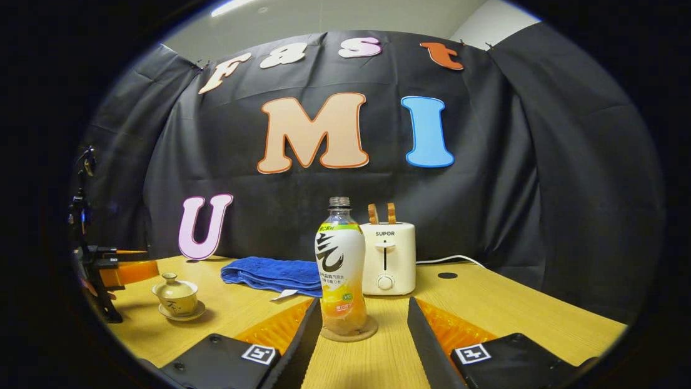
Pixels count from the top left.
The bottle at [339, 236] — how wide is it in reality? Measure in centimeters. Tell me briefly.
Something like 5.6 centimetres.

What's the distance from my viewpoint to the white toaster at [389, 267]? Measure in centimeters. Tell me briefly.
It's 39.1 centimetres away.

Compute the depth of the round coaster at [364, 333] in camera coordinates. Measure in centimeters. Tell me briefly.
About 24.8 centimetres.

